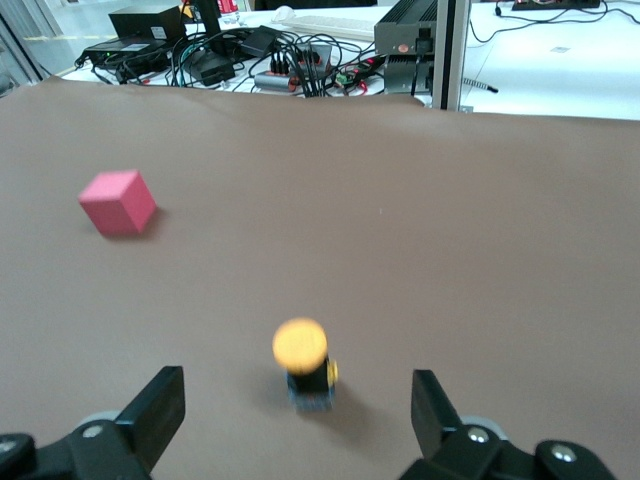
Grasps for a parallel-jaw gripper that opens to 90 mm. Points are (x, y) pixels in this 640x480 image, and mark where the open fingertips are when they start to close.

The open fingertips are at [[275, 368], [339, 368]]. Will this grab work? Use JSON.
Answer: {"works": true}

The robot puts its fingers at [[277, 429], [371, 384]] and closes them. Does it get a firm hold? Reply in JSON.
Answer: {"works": false, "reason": "slips"}

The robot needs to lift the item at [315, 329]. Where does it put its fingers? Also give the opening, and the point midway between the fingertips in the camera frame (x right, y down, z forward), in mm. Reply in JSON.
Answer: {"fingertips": [[269, 379], [343, 352]], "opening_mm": 59, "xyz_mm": [-12, 90, 287]}

